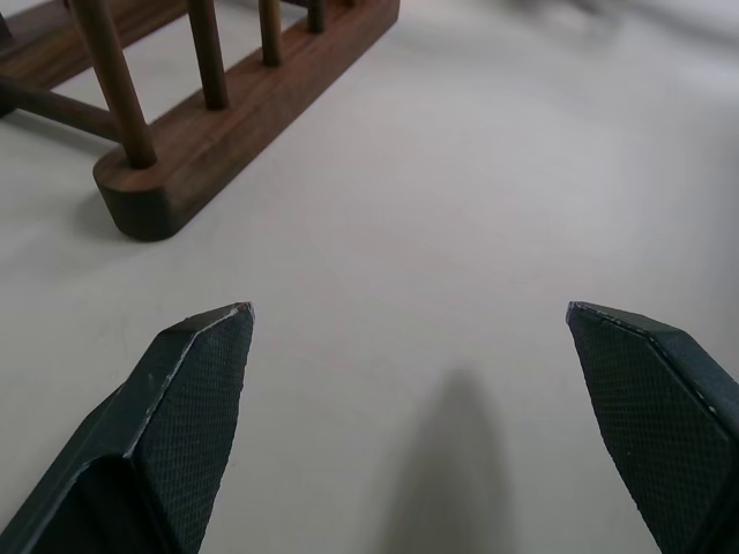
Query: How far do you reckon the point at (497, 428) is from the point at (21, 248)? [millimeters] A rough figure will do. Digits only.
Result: 151
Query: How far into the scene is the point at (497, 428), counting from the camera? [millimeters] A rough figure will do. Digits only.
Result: 115
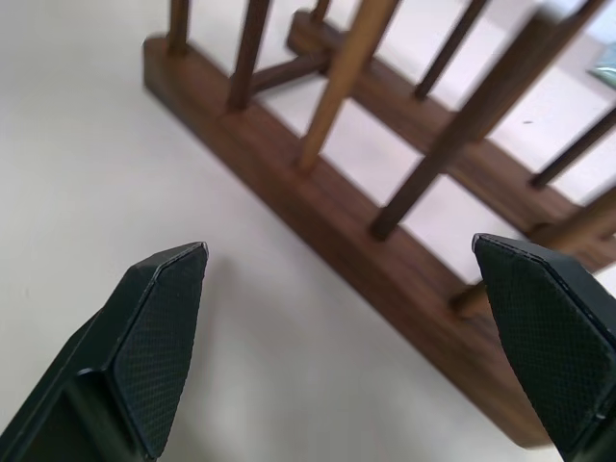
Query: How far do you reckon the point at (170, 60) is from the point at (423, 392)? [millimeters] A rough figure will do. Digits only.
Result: 159
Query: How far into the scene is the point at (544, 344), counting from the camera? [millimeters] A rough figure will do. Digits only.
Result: 72
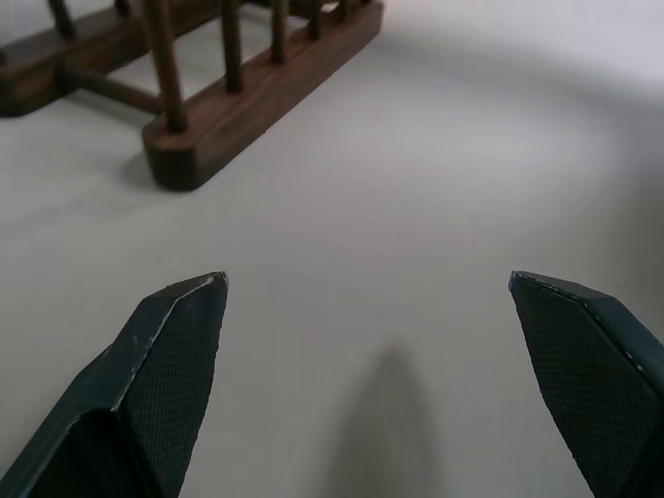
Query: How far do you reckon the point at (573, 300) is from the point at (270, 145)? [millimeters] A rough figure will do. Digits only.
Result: 153
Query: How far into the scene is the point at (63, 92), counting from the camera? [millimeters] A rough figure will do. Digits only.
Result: 208
